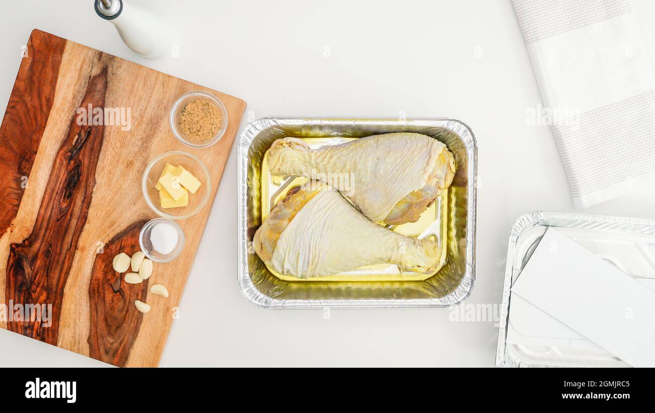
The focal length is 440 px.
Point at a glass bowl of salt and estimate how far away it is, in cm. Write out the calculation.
Pixel: (161, 240)
Edges: (141, 231), (181, 248)
Apparent span = √((181 - 141)² + (248 - 231)²) = 43 px
Actual span ≈ 6.1 cm
Distance = focal length × actual span / apparent span = 440 × 6.1 / 43 = 62.4 cm
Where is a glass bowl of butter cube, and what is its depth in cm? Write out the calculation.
Pixel: (176, 185)
Edges: (144, 172), (208, 198)
Apparent span = √((208 - 144)² + (198 - 172)²) = 69 px
Actual span ≈ 9.6 cm
Distance = focal length × actual span / apparent span = 440 × 9.6 / 69 = 61.2 cm
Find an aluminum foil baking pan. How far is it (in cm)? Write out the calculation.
Pixel: (357, 290)
Edges: (240, 212), (473, 227)
Apparent span = √((473 - 240)² + (227 - 212)²) = 233 px
Actual span ≈ 31.1 cm
Distance = focal length × actual span / apparent span = 440 × 31.1 / 233 = 58.7 cm
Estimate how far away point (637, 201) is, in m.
0.63
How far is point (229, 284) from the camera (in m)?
0.64
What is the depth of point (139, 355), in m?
0.63
